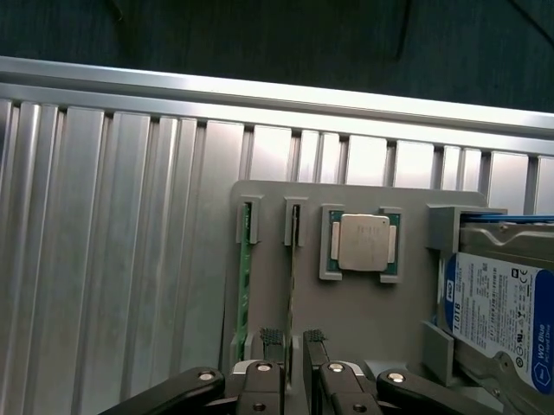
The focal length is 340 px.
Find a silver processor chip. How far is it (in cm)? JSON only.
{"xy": [364, 233], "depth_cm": 26.1}
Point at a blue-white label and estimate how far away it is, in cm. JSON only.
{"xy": [499, 302], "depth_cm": 19.4}
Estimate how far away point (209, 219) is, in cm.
28.0
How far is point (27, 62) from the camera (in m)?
0.28
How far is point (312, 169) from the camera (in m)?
0.28
